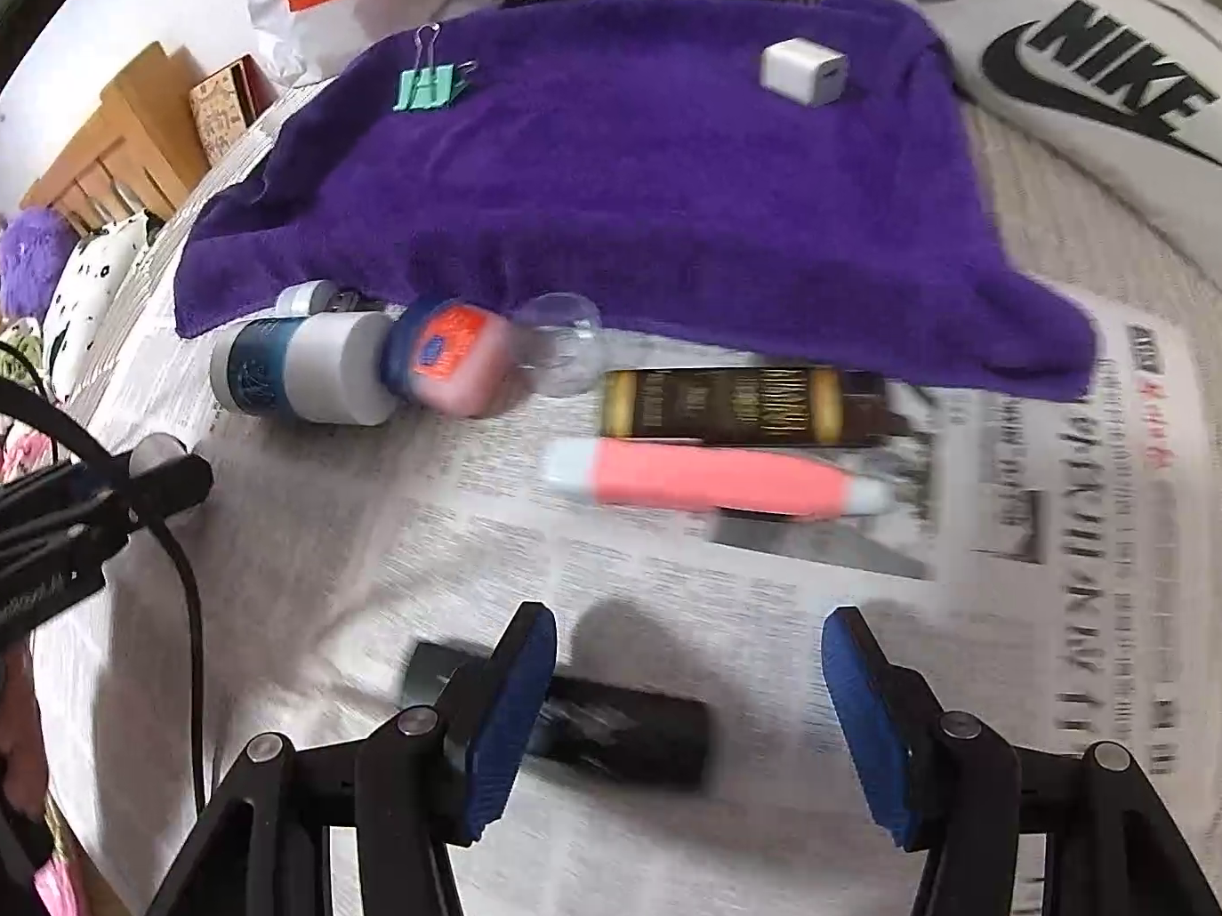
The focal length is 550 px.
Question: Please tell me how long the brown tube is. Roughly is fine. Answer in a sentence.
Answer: Physically, the brown tube is about 8 centimetres in length.

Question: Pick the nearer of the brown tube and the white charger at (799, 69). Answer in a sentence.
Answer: The brown tube and the white charger at (799, 69) differ in depth, and the closer of them is the brown tube.

